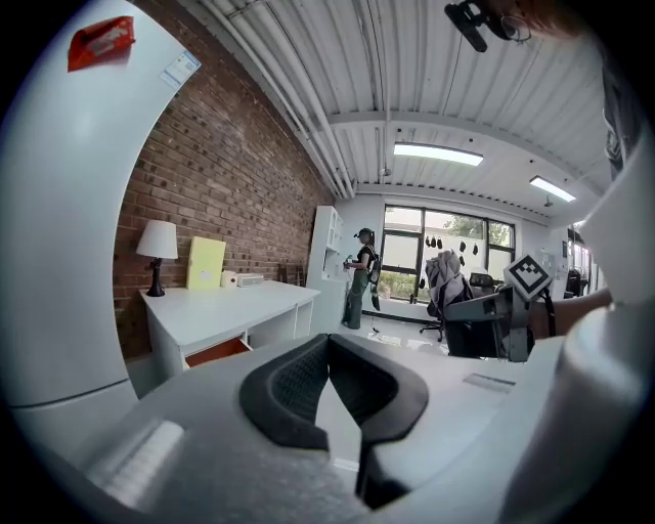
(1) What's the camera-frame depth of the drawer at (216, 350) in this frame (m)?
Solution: 0.51 m.
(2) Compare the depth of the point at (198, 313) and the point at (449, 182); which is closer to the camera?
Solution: The point at (198, 313).
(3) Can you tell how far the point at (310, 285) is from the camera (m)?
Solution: 2.31 m.
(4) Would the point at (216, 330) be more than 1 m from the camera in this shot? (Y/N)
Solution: N.
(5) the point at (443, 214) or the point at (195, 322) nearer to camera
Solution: The point at (195, 322).
